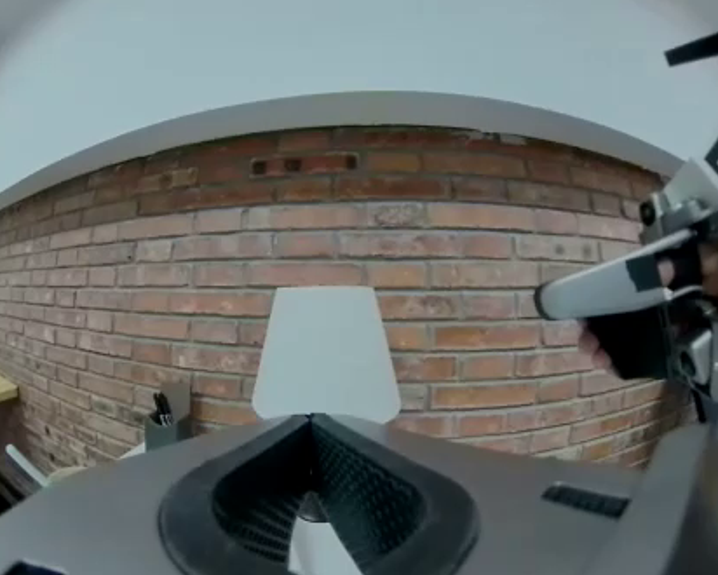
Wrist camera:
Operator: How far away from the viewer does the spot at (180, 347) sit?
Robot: 0.470m
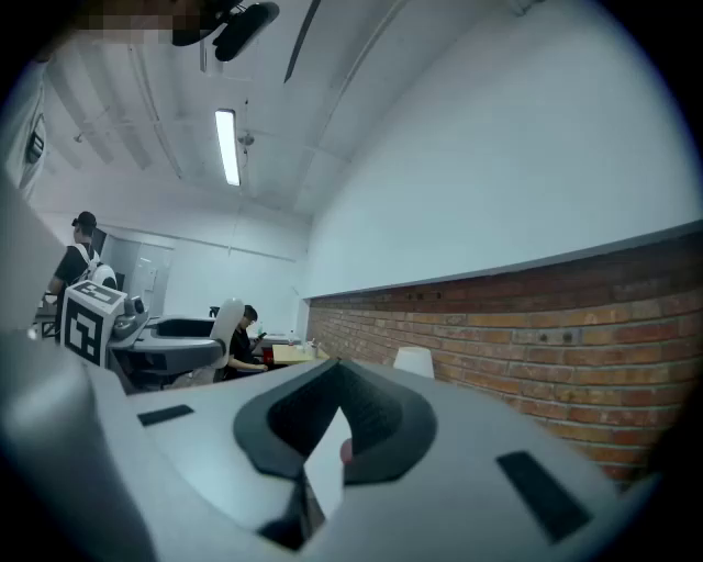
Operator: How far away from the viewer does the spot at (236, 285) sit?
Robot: 2.374m
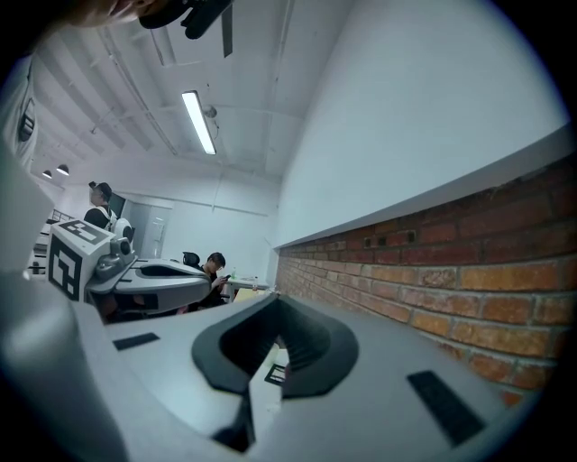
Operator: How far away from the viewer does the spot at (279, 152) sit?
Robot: 2.204m
